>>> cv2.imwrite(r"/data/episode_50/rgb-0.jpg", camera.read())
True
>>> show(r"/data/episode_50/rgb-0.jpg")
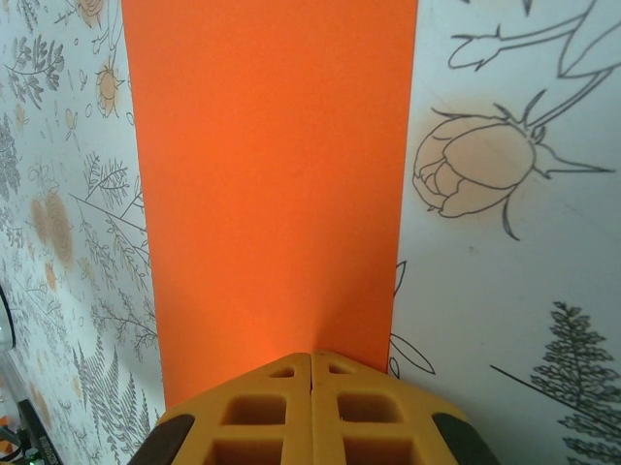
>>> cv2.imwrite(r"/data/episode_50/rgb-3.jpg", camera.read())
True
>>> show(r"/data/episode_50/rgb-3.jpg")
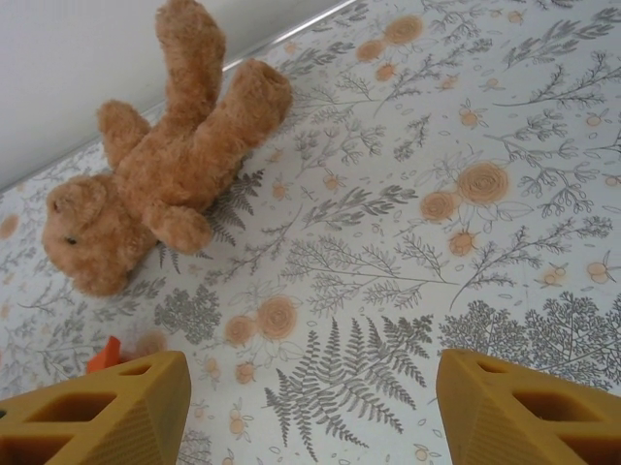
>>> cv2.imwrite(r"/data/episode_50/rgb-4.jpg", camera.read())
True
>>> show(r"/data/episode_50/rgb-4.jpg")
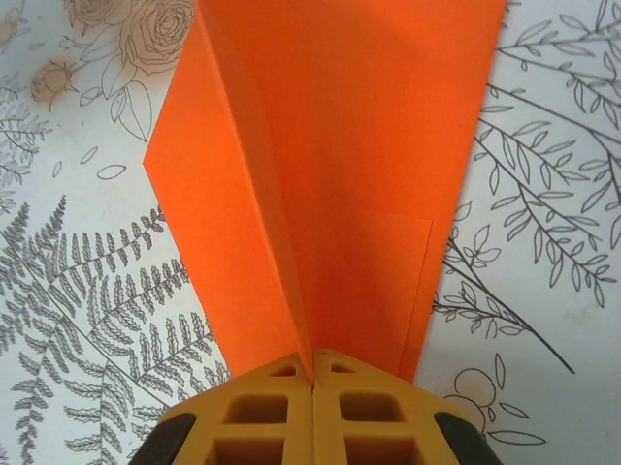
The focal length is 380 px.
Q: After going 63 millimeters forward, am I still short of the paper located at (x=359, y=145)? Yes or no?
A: No
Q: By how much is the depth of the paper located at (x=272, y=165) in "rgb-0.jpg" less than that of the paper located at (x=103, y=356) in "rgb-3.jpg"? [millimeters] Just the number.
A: 286
